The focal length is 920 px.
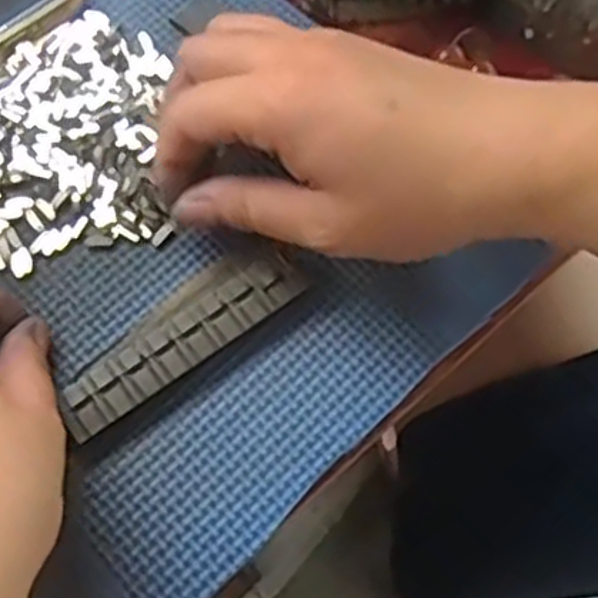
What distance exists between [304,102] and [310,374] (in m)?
0.097

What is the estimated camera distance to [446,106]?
0.935 ft

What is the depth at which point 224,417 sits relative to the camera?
31.9 cm

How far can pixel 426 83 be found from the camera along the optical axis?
11.39 inches

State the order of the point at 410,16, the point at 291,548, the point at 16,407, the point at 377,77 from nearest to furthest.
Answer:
the point at 16,407 < the point at 377,77 < the point at 410,16 < the point at 291,548

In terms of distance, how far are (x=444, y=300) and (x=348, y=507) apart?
755 millimetres

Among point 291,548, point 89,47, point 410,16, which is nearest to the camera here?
point 89,47

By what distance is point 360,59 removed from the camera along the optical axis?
291 mm

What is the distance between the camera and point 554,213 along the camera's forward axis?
0.288 metres

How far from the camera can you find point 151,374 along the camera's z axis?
12.20 inches

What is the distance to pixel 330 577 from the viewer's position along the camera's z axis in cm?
105.8

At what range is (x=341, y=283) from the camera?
34.0cm

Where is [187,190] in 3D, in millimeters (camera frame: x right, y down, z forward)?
(-39, -37, 321)

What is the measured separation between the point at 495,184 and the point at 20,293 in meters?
0.168

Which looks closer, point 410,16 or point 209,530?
point 209,530

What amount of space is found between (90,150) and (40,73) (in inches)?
1.58

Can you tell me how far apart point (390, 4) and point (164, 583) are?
0.838 feet

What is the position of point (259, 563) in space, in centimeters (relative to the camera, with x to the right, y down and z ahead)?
(-4.6, 30.0, 103.5)

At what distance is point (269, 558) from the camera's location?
40.84 inches

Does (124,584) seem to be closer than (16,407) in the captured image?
No

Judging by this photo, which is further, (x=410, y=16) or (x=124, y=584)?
(x=410, y=16)

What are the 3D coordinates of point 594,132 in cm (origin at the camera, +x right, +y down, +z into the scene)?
(8.3, -4.7, 27.8)

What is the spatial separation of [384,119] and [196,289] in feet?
0.312
